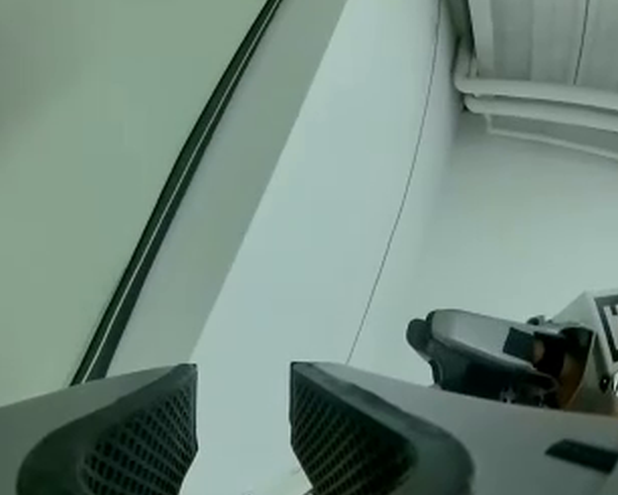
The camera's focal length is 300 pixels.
Of the spot at column 93, row 128 and the spot at column 136, row 205, the more remote from the camera is the spot at column 136, row 205.
Between the spot at column 136, row 205 and the spot at column 79, row 346, the distance is 36.8 centimeters.
The range from the camera to the spot at column 200, row 196 is 62.0 centimeters.
Ranking the spot at column 79, row 346 and the spot at column 481, row 126 by depth, the farther comes out as the spot at column 481, row 126.
The depth of the spot at column 215, row 384 is 58.5 centimeters.
